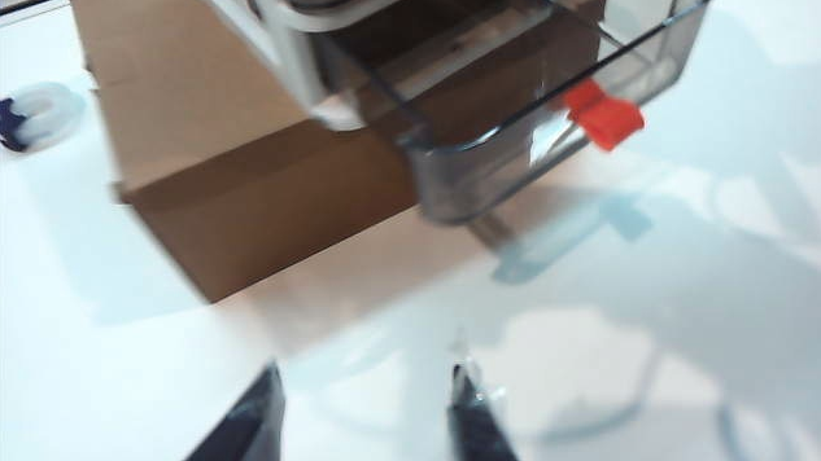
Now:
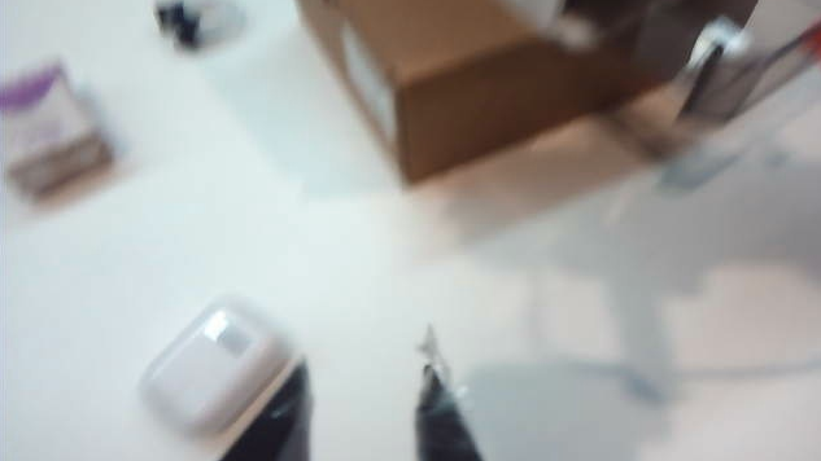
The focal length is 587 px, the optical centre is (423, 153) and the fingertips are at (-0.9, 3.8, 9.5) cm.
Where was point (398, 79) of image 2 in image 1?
[127, 194]
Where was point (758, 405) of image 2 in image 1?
out of view
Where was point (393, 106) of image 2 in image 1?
[143, 222]
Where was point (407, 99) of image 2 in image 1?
[148, 213]
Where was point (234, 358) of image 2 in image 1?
out of view
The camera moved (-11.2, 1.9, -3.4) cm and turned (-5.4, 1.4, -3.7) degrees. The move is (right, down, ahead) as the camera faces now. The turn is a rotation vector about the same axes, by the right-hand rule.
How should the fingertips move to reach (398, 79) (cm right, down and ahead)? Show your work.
Match in image 1: (127, 194)
Lens distortion: small
Corrected for the turn = (127, 194) rotated by (5.4, -1.4, 3.7) degrees = (109, 119)
Shift in x = 109 - 398 = -289 px
Pixels from centre = 109 - 423 = -314 px
Depth = (focal length × move right - pixels from centre × move ahead) / shift = (587 × (-11.2) - (-314) × (-3.4)) / (-289) = (-6574.4 - 1067.6) / (-289) = -7642 / (-289) = 26.4 cm
Right of the camera = (x - centre x) × depth / focal length = (398 - 423) × 26.4 / 587 = -1.1 cm
Down from the camera = (y - centre y) × depth / focal length = (79 - 153) × 26.4 / 587 = -3.3 cm
Offset = (right, down, depth) - fingertips = (-1.1, -3.3, 26.4) - (-0.9, 3.8, 9.5) = (-0.2, -7.1, 16.9) cm
Would the fingertips close on that exact spot? no
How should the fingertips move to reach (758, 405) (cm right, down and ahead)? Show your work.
Match in image 1: out of view, so can't triangulate
Estimated depth ≈ 26.1 cm
Right of the camera = (x - centre x) × depth / focal length = (758 - 423) × 26.1 / 587 = 14.9 cm
Down from the camera = (y - centre y) × depth / focal length = (405 - 153) × 26.1 / 587 = 11.2 cm
Offset = (right, down, depth) - fingertips = (14.9, 11.2, 26.1) - (-0.9, 3.8, 9.5) = (15.8, 7.4, 16.6) cm
Would the fingertips close on that exact spot? no
